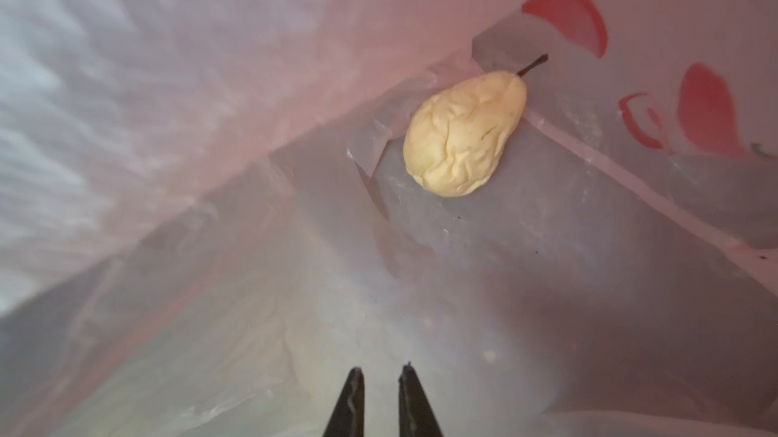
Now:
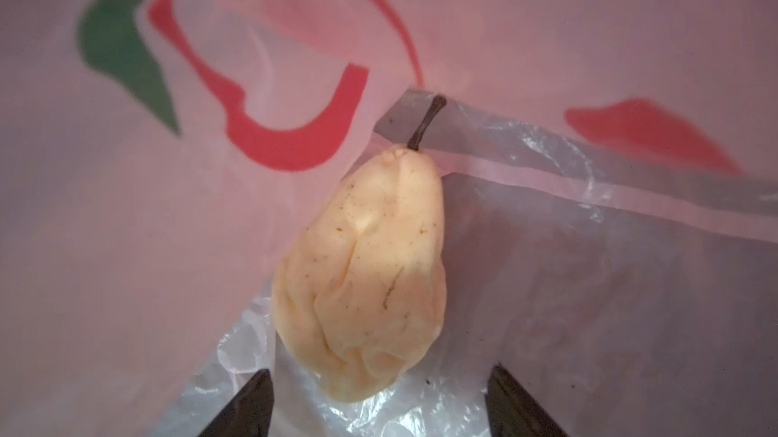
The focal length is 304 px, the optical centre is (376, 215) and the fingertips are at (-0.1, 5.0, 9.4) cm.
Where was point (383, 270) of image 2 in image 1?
[488, 121]
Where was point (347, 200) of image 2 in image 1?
[478, 85]
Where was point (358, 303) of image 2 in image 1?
[471, 130]
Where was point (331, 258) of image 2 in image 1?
[464, 106]
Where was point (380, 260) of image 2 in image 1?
[488, 116]
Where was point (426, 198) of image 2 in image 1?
[518, 100]
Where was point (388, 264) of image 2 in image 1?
[491, 119]
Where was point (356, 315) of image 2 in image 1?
[468, 135]
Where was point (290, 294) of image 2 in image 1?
[436, 112]
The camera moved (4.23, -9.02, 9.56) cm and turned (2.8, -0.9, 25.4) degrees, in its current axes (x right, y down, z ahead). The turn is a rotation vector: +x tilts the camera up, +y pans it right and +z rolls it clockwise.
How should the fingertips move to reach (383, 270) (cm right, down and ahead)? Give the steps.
In image 1: (488, 121)
Lens distortion: small
Corrected for the turn = (488, 121) rotated by (-2.8, 0.9, -25.4) degrees = (444, 97)
Parallax in y = 97 - 270 = -173 px
Pixels from centre = 97 - 215 = -118 px
Depth = (focal length * move down - pixels from centre * move ahead) / parallax = (304 * (-9.02) - (-118) * 9.56) / (-173) = (-2742.08 - (-1128.08)) / (-173) = -1614 / (-173) = 9.3 cm
Right of the camera = (x - centre x) * depth / focal length = (383 - 376) * 9.3 / 304 = 0.2 cm
Down from the camera = (y - centre y) * depth / focal length = (270 - 215) * 9.3 / 304 = 1.7 cm
Offset = (right, down, depth) - fingertips = (0.2, 1.7, 9.3) - (-0.1, 5.0, 9.4) = (0.3, -3.3, -0.1) cm
Is that point where the fingertips would close? no
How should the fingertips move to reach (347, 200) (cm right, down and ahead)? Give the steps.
In image 1: (478, 85)
Lens distortion: small, but non-square pixels can throw off triangulation
Depth by eye: about 11.2 cm
Right of the camera = (x - centre x) * depth / focal length = (347 - 376) * 11.2 / 304 = -1.1 cm
Down from the camera = (y - centre y) * depth / focal length = (200 - 215) * 11.2 / 304 = -0.6 cm
Offset = (right, down, depth) - fingertips = (-1.1, -0.6, 11.2) - (-0.1, 5.0, 9.4) = (-1.0, -5.6, 1.8) cm
Is that point where the fingertips would close? no
